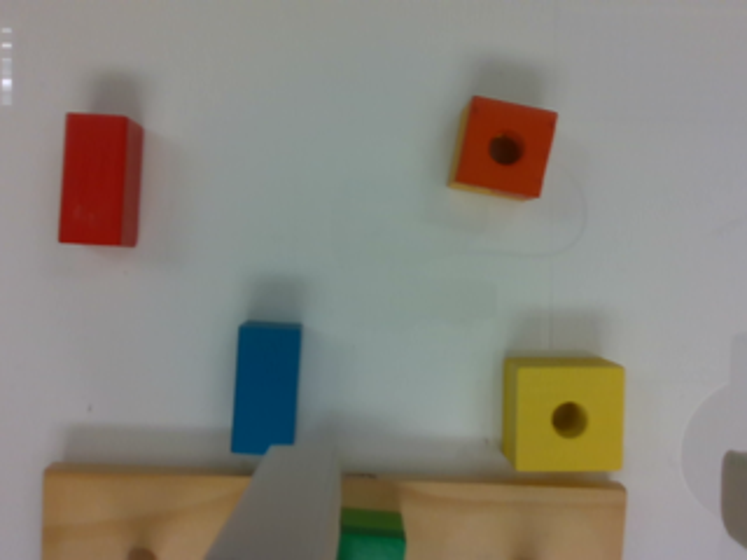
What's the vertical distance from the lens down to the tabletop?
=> around 36.0cm
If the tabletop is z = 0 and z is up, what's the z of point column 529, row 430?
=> around 2.9cm
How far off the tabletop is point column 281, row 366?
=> around 2.8cm
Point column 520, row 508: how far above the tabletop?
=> around 1.6cm
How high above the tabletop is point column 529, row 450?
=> around 2.9cm
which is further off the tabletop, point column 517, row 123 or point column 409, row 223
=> point column 517, row 123
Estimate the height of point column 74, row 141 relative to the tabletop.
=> around 2.8cm
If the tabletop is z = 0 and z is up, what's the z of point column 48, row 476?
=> around 1.9cm
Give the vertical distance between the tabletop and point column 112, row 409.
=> around 0.0cm
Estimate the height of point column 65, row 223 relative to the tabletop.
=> around 2.7cm
